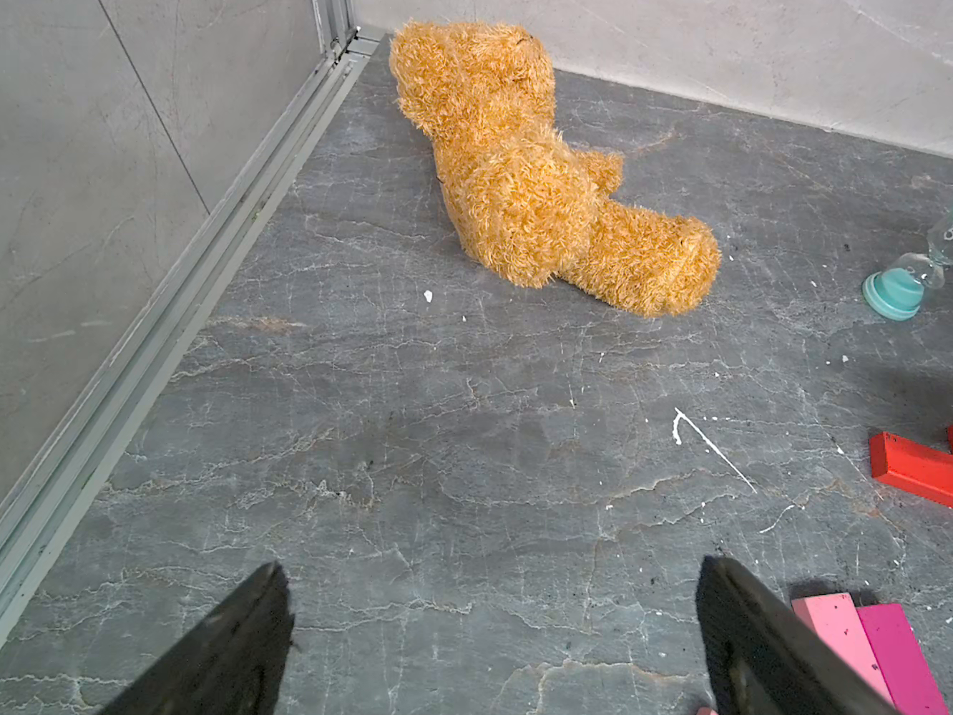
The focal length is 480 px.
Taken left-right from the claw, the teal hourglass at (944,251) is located 33.0 centimetres to the right.
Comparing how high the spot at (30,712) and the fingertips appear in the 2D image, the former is lower.
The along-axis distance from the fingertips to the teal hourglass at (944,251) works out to 27.4 centimetres.
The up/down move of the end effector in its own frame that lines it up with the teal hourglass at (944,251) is 2.5 centimetres down.
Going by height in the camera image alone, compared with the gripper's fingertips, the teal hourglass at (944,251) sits higher.
